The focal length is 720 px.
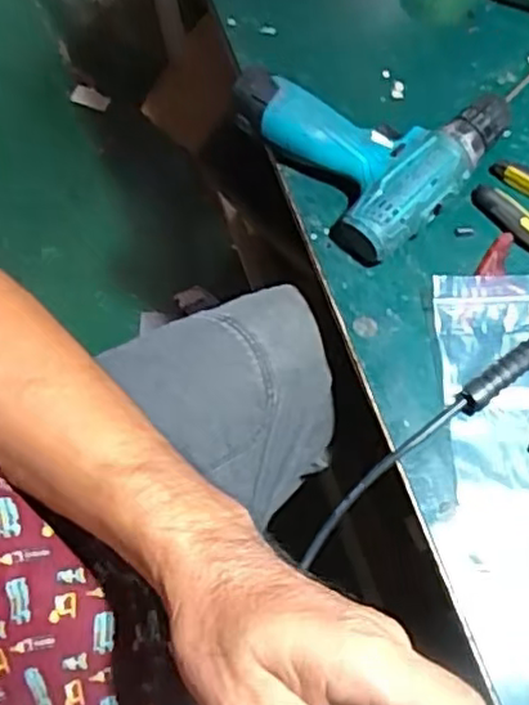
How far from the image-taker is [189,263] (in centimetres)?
143.2

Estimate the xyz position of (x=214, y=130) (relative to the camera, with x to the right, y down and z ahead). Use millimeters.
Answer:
(-60, -298, 1021)

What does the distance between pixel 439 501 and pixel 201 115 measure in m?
0.72

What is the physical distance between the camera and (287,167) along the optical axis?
0.64 meters

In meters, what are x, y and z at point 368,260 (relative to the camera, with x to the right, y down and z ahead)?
(0.091, -0.076, 0.607)

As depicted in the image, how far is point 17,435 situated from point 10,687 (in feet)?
0.36

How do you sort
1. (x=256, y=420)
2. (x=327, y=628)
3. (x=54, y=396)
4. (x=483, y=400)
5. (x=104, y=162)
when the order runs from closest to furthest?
(x=327, y=628) → (x=54, y=396) → (x=483, y=400) → (x=256, y=420) → (x=104, y=162)

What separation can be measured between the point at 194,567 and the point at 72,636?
111mm

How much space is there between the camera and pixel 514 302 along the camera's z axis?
576 millimetres

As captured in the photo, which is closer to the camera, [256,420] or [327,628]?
[327,628]

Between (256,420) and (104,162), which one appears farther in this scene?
(104,162)

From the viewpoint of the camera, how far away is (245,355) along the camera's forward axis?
2.000ft

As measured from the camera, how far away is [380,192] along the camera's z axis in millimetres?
575

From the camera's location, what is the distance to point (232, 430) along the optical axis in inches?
23.34

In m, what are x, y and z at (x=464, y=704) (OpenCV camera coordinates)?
(0.066, 0.116, 0.224)

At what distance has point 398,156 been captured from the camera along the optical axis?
23.49 inches

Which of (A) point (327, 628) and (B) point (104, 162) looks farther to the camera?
(B) point (104, 162)

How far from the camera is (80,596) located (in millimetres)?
367

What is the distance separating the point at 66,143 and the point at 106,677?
1315 millimetres

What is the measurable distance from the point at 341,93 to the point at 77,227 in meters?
0.88

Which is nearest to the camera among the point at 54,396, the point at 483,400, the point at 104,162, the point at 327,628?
the point at 327,628

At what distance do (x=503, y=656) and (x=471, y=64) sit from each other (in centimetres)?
52.5

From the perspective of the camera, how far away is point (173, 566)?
11.64 inches
